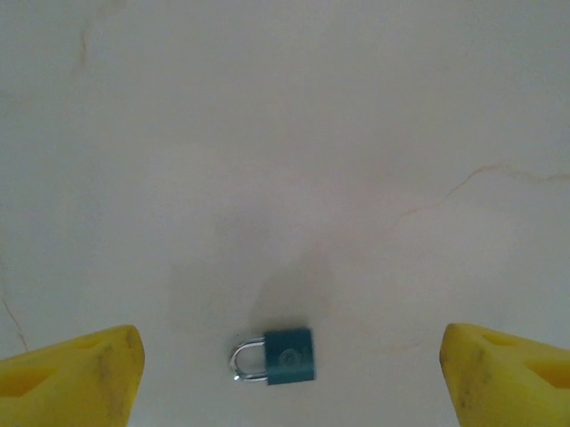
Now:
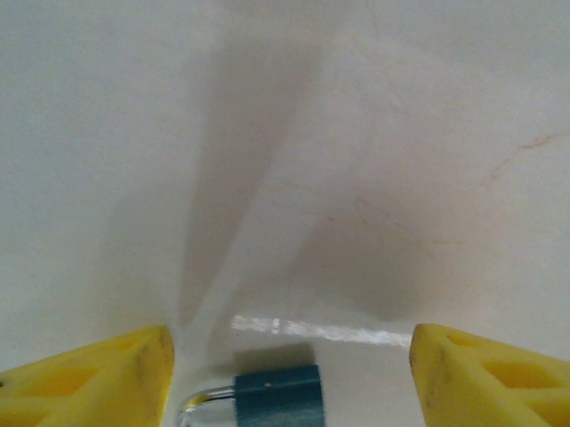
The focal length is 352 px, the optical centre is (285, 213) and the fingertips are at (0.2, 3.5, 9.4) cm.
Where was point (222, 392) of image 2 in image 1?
[257, 339]
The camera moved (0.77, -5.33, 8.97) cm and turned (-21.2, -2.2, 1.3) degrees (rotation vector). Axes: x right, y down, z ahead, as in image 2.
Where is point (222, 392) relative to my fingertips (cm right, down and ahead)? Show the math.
Same point in image 1: (257, 339)
Lens distortion: small
Corrected for the turn = (257, 339) rotated by (21.2, 2.2, -1.3) degrees = (273, 204)
Parallax in y = 204 − 392 = -188 px
Pixels from centre = 204 − 213 = -9 px
Depth = (focal length × move down − pixels from centre × move ahead) / parallax = (352 × (-5.33) − (-9) × 8.97) / (-188) = (-1876.16 − (-80.73)) / (-188) = -1795.43 / (-188) = 9.6 cm
Right of the camera = (x − centre x) × depth / focal length = (222 − 285) × 9.6 / 352 = -1.7 cm
Down from the camera = (y − centre y) × depth / focal length = (392 − 213) × 9.6 / 352 = 4.9 cm
From the fingertips = (right, down, depth) − fingertips = (-1.7, 4.9, 9.6) − (0.2, 3.5, 9.4) = (-1.9, 1.4, 0.2) cm
Would the fingertips close on that exact spot? maybe
